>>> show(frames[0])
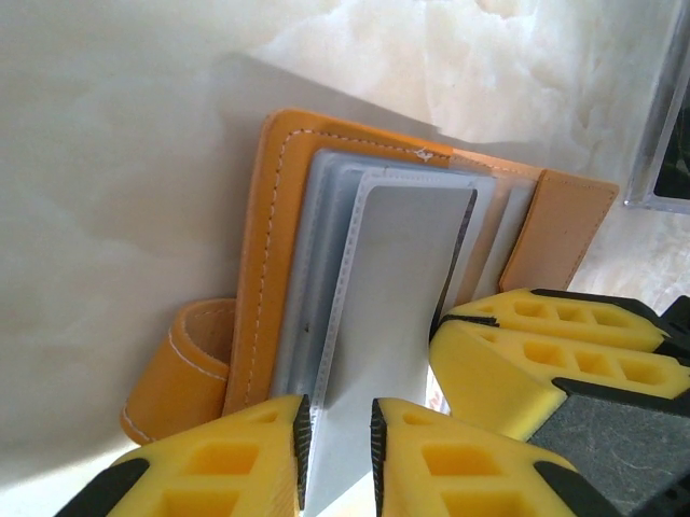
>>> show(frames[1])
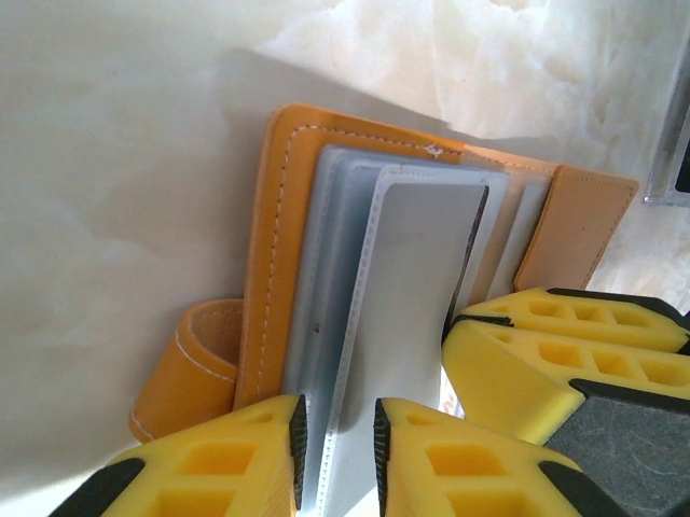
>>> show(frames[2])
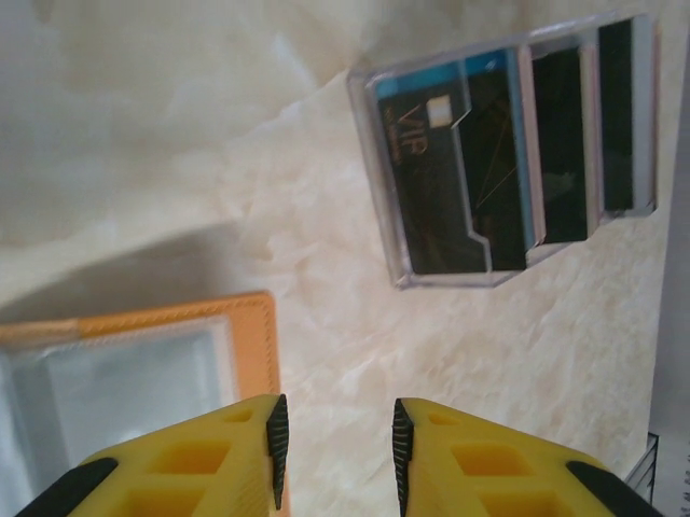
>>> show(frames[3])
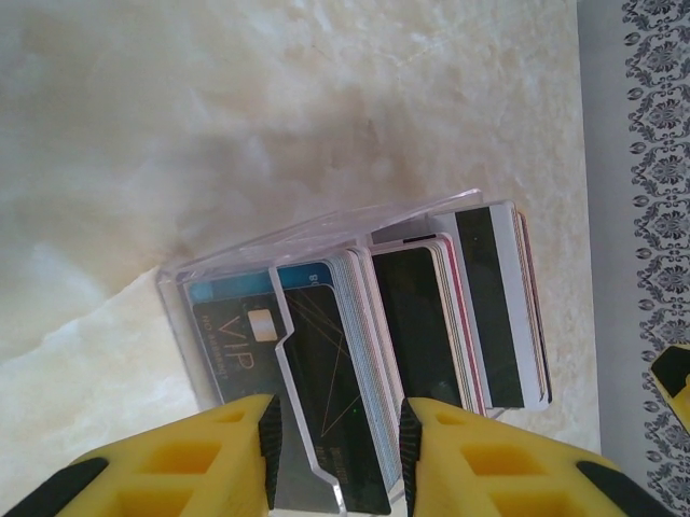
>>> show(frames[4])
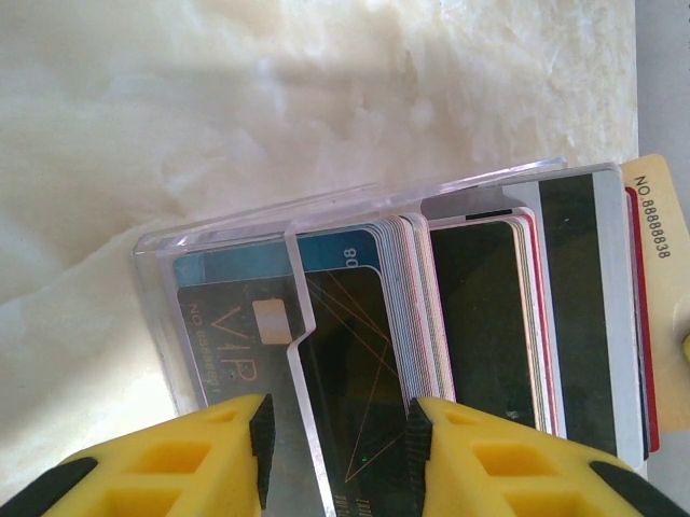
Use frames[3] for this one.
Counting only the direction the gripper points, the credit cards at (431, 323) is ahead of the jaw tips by 2 in.
